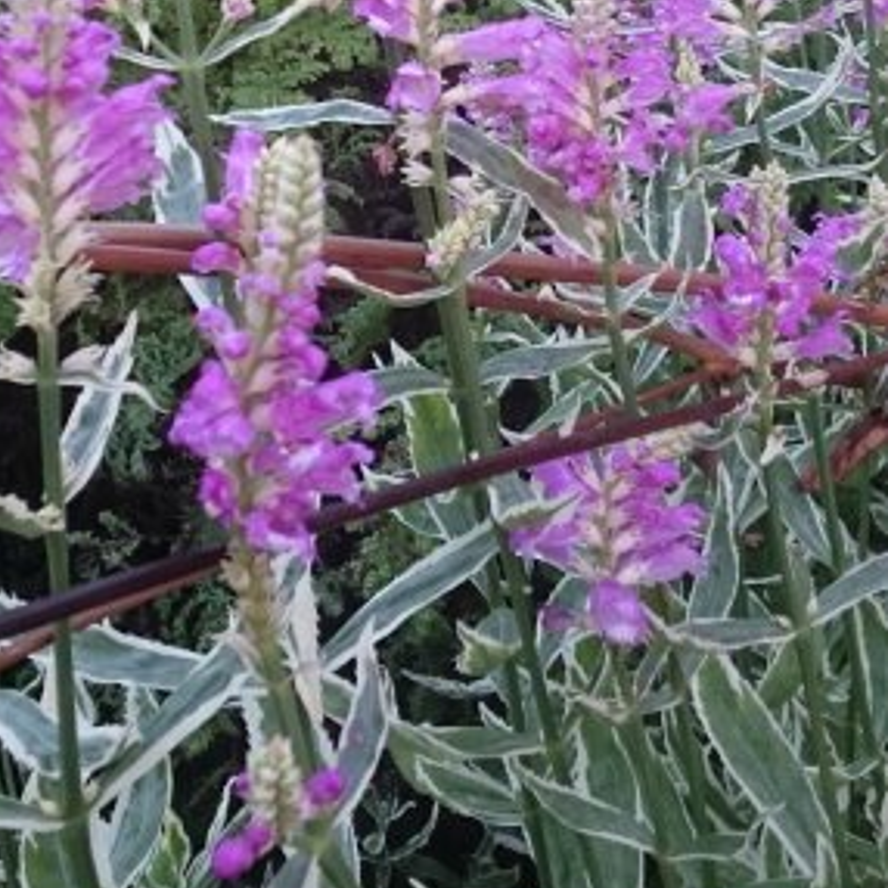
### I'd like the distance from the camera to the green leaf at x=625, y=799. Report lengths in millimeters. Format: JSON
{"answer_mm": 852}

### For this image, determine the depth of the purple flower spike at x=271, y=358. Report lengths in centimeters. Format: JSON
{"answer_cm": 61}

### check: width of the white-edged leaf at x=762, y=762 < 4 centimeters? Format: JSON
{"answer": true}

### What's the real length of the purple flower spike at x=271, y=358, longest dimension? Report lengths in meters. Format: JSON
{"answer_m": 0.09}

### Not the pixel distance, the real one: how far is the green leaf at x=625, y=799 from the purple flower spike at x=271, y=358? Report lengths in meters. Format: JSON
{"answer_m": 0.30}

